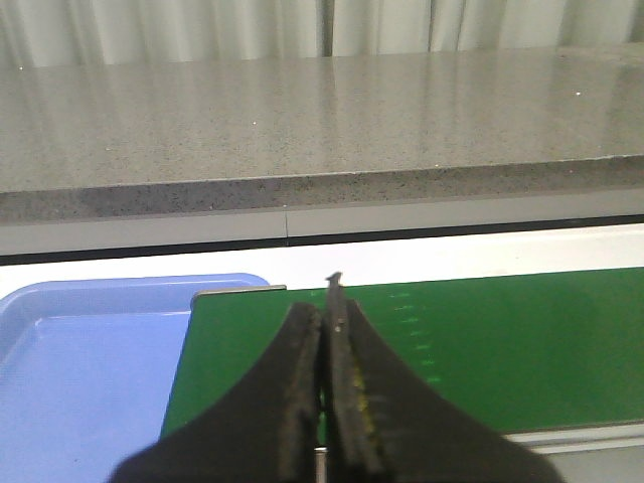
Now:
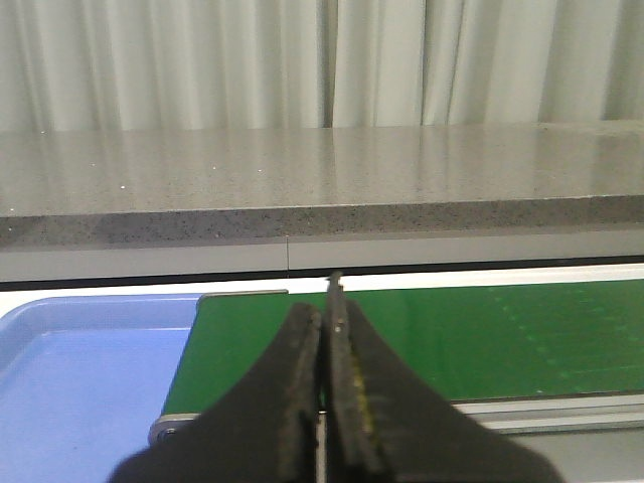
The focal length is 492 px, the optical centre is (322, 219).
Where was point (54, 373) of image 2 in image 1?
[51, 369]
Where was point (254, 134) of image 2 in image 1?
[247, 68]
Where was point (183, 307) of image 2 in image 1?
[181, 291]
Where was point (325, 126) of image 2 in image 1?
[325, 54]
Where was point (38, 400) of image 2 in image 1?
[37, 402]
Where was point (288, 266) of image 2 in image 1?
[287, 233]
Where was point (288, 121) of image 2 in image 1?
[284, 50]
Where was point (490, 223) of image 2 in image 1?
[501, 188]
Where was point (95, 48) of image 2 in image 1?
out of view
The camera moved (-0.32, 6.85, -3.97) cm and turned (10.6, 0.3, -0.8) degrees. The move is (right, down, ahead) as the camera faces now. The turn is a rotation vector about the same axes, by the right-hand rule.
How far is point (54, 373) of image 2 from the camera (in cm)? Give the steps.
In image 1: (51, 369)
Lens distortion: small
With the camera's turn undone = (51, 369) rotated by (-10.6, -0.3, 0.8) degrees = (23, 472)
Shift in y = 472 - 373 = 99 px
Pixels from centre = 472 - 219 = 253 px
Depth = (focal length × move down - pixels from centre × move ahead) / shift = (492 × 6.85 - 253 × (-3.97)) / 99 = (3370.2 - (-1004.41)) / 99 = 4374.61 / 99 = 44.2 cm
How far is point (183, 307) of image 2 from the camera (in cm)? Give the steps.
In image 1: (181, 291)
Lens distortion: small
With the camera's turn undone = (181, 291) rotated by (-10.6, -0.3, 0.8) degrees = (170, 386)
Shift in y = 386 - 307 = 79 px
Pixels from centre = 386 - 219 = 167 px
Depth = (focal length × move down - pixels from centre × move ahead) / shift = (492 × 6.85 - 167 × (-3.97)) / 79 = (3370.2 - (-662.99)) / 79 = 4033.19 / 79 = 51.1 cm
